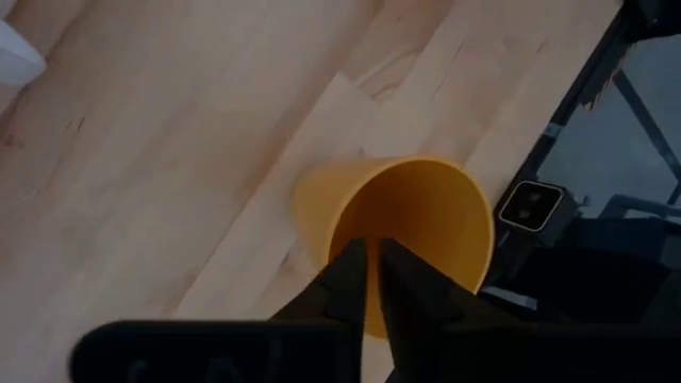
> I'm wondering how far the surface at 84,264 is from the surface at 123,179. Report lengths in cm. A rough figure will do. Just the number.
6
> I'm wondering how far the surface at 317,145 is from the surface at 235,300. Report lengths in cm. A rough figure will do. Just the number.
13
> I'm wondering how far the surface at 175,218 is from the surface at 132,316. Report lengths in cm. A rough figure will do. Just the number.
7
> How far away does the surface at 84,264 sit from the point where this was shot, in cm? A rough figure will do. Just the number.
21
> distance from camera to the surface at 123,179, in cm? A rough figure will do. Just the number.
21
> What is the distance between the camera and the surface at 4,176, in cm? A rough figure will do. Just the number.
19
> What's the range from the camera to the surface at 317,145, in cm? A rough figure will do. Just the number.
25
